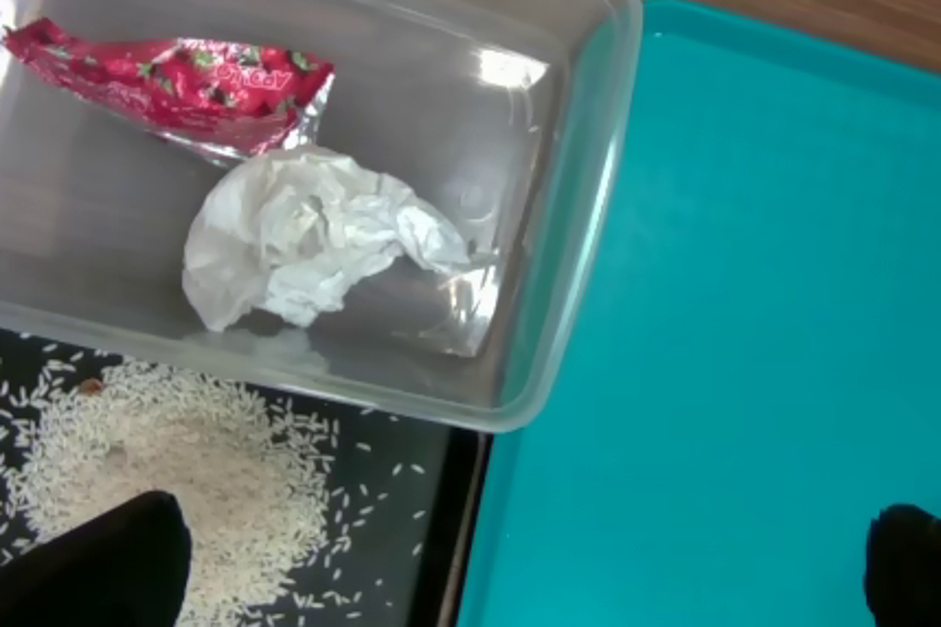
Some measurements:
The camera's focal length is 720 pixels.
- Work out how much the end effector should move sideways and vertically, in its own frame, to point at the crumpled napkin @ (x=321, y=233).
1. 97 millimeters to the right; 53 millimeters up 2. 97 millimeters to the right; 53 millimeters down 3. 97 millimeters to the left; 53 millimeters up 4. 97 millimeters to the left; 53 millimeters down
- 4
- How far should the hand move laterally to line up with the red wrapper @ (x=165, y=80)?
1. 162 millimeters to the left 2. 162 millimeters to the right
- 1
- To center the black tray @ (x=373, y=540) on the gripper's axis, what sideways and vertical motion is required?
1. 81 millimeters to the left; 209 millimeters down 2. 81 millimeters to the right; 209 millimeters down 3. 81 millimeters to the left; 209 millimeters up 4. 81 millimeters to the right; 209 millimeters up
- 1
